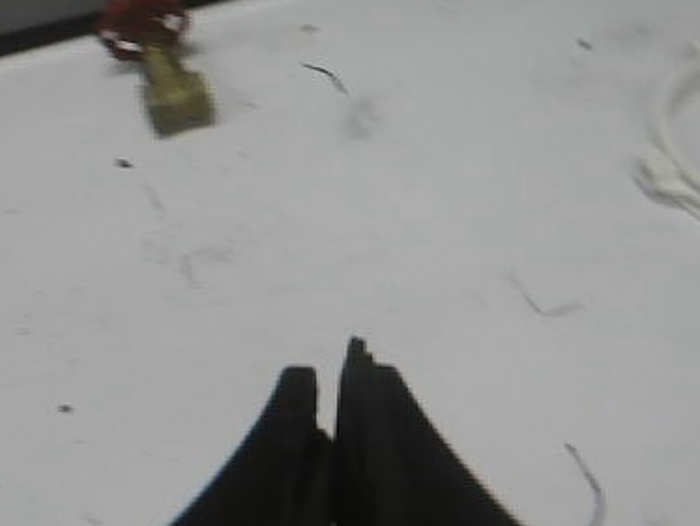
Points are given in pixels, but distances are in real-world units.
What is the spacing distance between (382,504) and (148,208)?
15.29 inches

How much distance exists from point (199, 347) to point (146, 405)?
3.4cm

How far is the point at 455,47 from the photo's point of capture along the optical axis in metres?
0.529

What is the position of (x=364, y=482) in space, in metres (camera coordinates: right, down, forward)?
(0.001, 0.022, 0.093)

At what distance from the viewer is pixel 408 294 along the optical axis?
0.418 meters

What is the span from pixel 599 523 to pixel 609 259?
129 mm

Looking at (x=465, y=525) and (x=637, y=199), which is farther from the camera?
(x=637, y=199)

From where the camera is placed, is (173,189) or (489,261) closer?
(489,261)

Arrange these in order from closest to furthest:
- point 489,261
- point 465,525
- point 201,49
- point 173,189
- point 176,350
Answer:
point 465,525 → point 176,350 → point 489,261 → point 173,189 → point 201,49

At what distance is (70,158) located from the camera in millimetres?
479

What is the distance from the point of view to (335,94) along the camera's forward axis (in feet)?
1.661

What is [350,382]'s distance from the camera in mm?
119

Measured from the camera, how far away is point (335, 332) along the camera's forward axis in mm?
407

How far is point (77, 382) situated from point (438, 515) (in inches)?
13.16

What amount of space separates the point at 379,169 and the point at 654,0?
21.8 cm

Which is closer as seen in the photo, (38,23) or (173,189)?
(173,189)

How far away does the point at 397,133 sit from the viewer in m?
0.485

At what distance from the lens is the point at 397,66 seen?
20.45 inches

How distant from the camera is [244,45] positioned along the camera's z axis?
1.753ft

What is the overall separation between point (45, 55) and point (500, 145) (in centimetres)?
26.9

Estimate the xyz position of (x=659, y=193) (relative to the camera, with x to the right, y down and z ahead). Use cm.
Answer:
(15.0, -3.4, 44.5)

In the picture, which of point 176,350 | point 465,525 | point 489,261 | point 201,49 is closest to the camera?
point 465,525

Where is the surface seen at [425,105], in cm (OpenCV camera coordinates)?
(4.1, -8.6, 49.8)
